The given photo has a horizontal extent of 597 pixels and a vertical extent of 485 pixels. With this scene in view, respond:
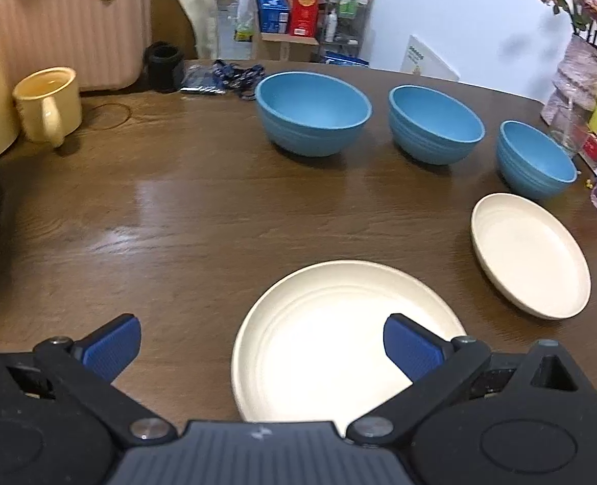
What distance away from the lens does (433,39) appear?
1361 millimetres

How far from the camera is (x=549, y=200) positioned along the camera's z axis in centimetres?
54.1

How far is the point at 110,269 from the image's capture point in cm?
33.6

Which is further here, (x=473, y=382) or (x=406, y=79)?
(x=406, y=79)

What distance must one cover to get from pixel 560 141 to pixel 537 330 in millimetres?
411

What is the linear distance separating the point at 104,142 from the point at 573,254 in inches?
26.15

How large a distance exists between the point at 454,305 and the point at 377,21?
1941 mm

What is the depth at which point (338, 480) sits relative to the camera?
4.9cm

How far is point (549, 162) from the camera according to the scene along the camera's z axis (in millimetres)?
537

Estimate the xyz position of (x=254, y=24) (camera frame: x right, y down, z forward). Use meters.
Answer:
(-0.238, -1.267, 1.951)

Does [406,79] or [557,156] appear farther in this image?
[406,79]

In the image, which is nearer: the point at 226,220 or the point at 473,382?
the point at 473,382

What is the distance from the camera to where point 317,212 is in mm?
431

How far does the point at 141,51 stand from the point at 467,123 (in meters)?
0.52

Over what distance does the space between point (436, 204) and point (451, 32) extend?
3.816ft

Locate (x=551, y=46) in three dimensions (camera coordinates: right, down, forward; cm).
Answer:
(73.5, -53.4, 79.7)

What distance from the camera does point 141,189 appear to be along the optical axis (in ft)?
1.35

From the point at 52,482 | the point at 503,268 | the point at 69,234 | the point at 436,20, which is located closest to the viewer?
the point at 52,482

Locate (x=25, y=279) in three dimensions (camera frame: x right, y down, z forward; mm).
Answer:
(-269, 41, 307)

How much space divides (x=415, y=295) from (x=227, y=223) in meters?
0.20

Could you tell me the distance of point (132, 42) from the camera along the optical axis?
1.566 feet

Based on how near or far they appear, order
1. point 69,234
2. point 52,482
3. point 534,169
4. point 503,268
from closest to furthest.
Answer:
point 52,482 < point 69,234 < point 503,268 < point 534,169

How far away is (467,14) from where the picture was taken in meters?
1.13
